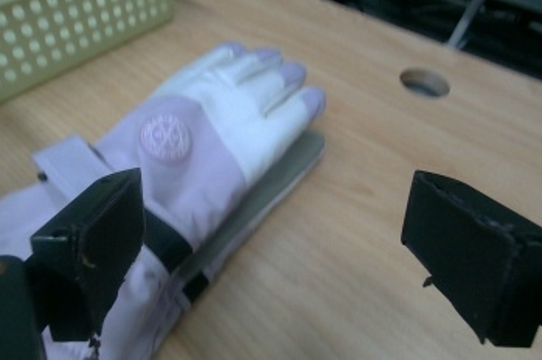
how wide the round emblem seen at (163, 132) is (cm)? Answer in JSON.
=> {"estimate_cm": 2.7}
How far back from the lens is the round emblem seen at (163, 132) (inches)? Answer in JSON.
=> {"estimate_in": 7.3}
